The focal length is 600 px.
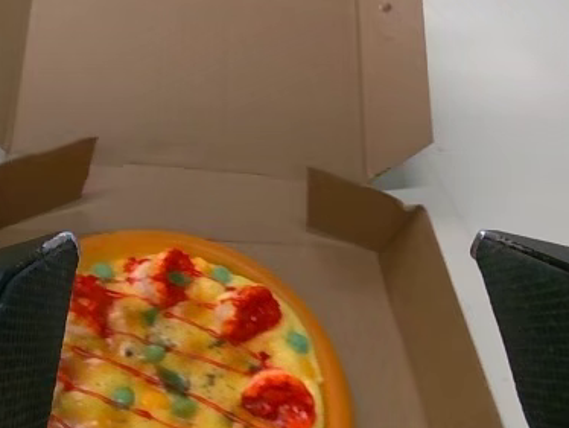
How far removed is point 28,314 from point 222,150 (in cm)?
28.6

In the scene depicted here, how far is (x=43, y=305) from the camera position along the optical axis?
0.271 feet

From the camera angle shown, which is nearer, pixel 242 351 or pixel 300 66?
pixel 242 351

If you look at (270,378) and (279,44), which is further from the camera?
(279,44)

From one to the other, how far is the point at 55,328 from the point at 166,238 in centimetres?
20.9

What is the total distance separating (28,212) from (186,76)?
12.3 centimetres

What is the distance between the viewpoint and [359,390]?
29.0cm

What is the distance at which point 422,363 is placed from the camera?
0.290 meters

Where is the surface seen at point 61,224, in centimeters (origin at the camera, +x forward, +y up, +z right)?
(31.0, -0.6, -11.9)

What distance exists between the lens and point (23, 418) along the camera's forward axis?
0.248 ft

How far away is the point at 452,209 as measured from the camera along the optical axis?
38.3cm

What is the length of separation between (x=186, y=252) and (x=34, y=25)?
0.168 metres

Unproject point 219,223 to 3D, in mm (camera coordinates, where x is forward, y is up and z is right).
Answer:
(334, -5, -37)

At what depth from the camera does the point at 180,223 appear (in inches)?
12.94

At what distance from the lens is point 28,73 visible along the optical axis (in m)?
0.332

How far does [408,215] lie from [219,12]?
0.171 metres

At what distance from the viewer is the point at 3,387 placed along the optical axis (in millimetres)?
69

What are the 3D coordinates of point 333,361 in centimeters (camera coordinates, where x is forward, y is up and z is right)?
(27.6, -6.7, 2.2)

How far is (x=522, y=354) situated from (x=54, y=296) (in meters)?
0.071

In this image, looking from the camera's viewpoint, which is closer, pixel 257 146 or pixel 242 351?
pixel 242 351

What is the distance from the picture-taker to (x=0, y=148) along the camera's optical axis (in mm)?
334
